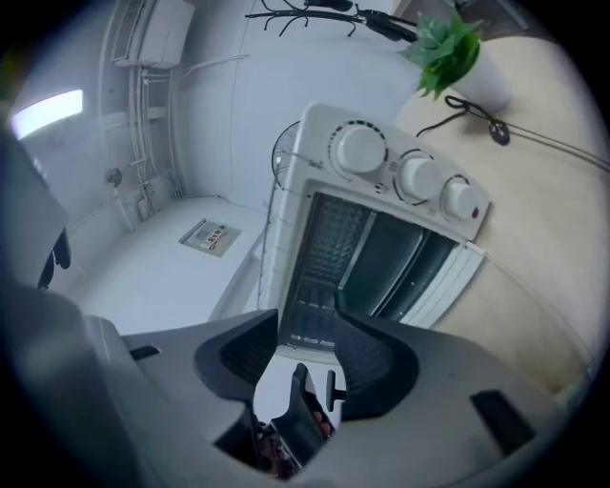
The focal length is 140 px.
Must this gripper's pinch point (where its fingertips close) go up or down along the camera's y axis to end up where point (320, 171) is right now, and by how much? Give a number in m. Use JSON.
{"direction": "up", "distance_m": 0.115}

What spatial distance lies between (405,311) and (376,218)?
23.1 centimetres

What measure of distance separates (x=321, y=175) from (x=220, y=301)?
119.1 cm

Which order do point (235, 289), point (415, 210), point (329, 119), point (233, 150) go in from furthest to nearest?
point (233, 150)
point (235, 289)
point (415, 210)
point (329, 119)

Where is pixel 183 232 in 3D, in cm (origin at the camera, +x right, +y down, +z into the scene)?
(-136.6, -7.7, 132.4)

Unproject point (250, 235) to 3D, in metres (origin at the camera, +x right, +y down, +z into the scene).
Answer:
(-0.596, -0.033, 1.490)

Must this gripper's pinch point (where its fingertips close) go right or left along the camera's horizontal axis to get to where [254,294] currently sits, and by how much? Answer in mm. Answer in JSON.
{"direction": "left", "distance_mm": 452}

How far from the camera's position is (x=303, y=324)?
0.332 meters

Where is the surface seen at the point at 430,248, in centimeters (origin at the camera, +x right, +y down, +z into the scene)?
(21.1, 1.6, 19.7)

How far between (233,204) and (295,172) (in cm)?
205.8

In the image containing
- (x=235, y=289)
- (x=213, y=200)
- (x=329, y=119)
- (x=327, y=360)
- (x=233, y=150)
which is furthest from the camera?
(x=213, y=200)

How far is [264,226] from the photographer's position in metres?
1.643

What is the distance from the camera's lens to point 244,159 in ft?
4.960

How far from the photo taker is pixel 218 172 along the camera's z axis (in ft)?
5.379

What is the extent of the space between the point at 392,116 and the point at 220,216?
2.192m

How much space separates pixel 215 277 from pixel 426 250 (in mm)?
1304

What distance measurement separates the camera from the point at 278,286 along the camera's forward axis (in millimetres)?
182

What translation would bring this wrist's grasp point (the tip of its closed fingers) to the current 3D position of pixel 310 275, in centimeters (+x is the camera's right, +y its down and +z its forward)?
(2.4, 7.7, 38.8)

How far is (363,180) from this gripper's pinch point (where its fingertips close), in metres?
0.124

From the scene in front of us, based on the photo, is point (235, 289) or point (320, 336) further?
point (235, 289)

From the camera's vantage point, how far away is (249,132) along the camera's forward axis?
1.309 m

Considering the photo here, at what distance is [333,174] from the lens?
123 millimetres

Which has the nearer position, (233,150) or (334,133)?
(334,133)

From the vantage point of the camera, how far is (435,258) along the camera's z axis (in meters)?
0.185

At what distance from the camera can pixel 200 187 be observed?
1.791 m

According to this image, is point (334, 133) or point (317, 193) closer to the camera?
point (334, 133)

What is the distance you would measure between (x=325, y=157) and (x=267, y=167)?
5.503 feet
